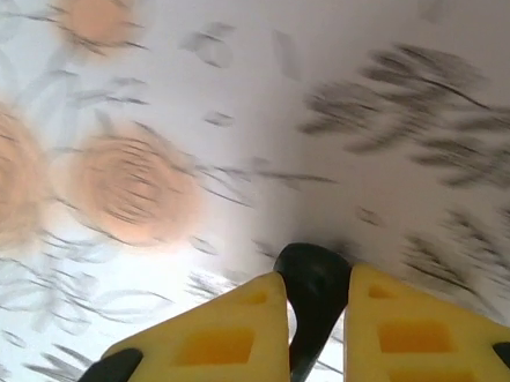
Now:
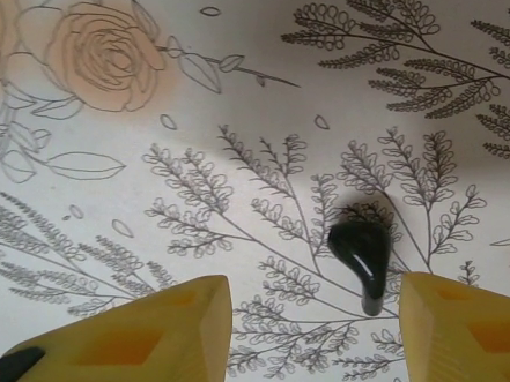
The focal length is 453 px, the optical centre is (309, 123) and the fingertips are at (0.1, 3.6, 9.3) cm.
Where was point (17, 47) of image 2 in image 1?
[48, 196]
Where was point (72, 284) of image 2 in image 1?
out of view
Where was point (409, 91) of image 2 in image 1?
[467, 160]
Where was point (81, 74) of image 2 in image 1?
[109, 211]
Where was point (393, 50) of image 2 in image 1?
[433, 116]
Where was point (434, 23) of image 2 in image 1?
[475, 74]
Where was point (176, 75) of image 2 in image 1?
[201, 194]
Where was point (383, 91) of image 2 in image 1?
[434, 167]
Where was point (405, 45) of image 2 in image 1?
[446, 108]
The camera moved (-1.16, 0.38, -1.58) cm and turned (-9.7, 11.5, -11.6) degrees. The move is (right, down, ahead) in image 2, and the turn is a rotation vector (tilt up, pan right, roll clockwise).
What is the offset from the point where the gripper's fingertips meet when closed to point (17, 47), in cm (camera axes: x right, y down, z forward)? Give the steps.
Match in image 1: (48, 196)
Lens distortion: small
Without the rotation = (48, 196) rotated by (9.7, -11.5, 11.6) degrees = (-93, 52)
Disparity in x = -93 - 17 = -110 px
Pixels from centre = -93 - 309 = -402 px
Depth = (focal length · move right - pixels from centre · move ahead) / disparity = (453 · (-1.16) - (-402) · (-1.58)) / (-110) = (-525.48 - 635.16) / (-110) = -1160.64 / (-110) = 10.6 cm
Right of the camera = (x - centre x) · depth / focal length = (17 - 309) · 10.6 / 453 = -6.8 cm
Down from the camera = (y - centre y) · depth / focal length = (47 - 123) · 10.6 / 453 = -1.8 cm
Offset = (right, down, depth) - fingertips = (-6.8, -1.8, 10.6) - (0.1, 3.6, 9.3) = (-6.9, -5.4, 1.3) cm
Would the fingertips close on that exact spot? no
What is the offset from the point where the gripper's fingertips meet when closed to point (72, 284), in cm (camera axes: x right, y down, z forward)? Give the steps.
Match in image 1: out of view, so can't triangulate
Depth by eye ≈ 13.5 cm
Right of the camera ≈ -7.2 cm
Down from the camera ≈ 4.9 cm
Offset = (right, down, depth) - fingertips = (-7.2, 4.9, 13.5) - (0.1, 3.6, 9.3) = (-7.3, 1.3, 4.2) cm
Would the fingertips close on that exact spot? no
